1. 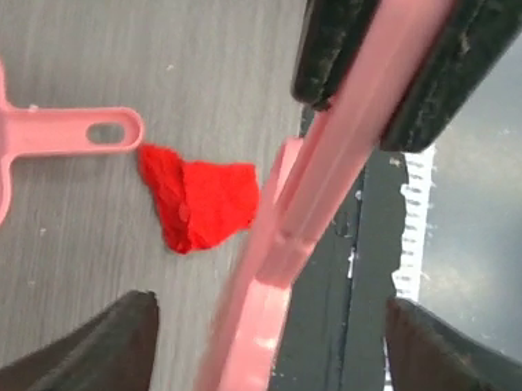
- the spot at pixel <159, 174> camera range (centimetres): 37
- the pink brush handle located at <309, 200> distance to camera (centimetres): 10
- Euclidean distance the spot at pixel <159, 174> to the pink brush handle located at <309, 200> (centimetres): 29
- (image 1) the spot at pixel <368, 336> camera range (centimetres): 43
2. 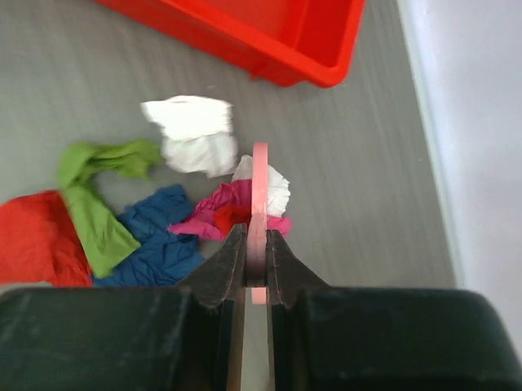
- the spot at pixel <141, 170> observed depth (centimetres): 25
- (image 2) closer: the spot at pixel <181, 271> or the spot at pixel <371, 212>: spot at pixel <181, 271>
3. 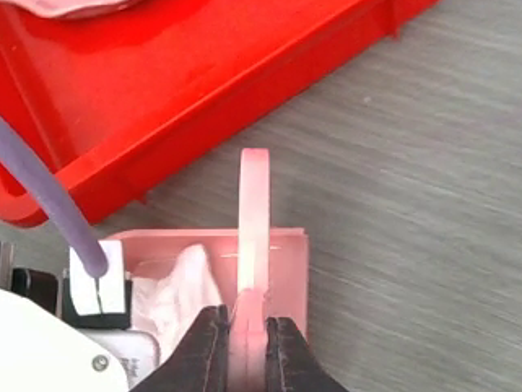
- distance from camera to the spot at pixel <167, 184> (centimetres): 39
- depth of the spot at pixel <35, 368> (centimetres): 19
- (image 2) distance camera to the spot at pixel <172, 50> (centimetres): 28
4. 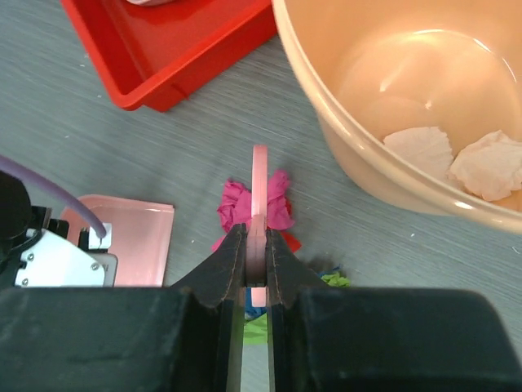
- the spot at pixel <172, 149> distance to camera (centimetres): 40
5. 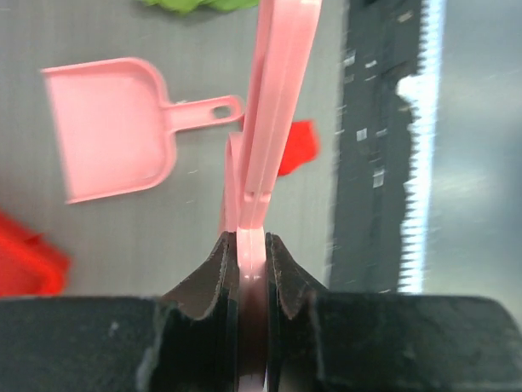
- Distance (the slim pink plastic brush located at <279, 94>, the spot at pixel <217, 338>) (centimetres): 5
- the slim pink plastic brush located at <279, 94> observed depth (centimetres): 8
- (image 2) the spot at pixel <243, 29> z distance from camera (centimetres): 22
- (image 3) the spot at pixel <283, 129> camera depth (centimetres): 38
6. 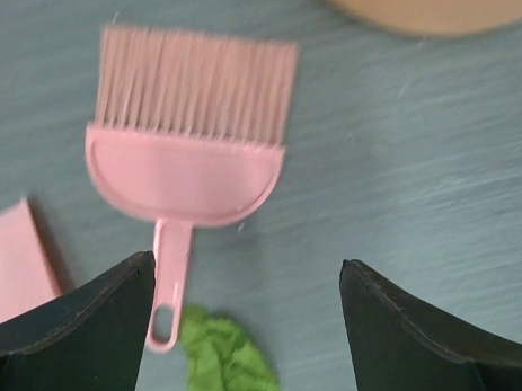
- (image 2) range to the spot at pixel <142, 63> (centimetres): 27
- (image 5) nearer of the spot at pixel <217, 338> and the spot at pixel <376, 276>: spot at pixel <217, 338>
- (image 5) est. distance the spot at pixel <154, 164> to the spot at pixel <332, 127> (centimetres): 22
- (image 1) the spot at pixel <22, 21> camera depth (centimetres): 37
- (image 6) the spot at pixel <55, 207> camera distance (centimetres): 27
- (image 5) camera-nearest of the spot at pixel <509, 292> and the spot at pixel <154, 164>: spot at pixel <154, 164>
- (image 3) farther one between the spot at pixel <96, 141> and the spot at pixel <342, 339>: spot at pixel <96, 141>
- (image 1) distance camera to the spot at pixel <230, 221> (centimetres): 39
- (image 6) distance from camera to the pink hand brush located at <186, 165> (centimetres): 27
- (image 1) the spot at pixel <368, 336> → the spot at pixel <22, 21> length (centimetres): 34
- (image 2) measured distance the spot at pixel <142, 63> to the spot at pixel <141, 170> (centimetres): 9
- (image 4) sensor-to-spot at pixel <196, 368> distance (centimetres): 5
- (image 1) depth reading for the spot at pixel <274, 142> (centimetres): 42
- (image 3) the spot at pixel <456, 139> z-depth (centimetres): 36
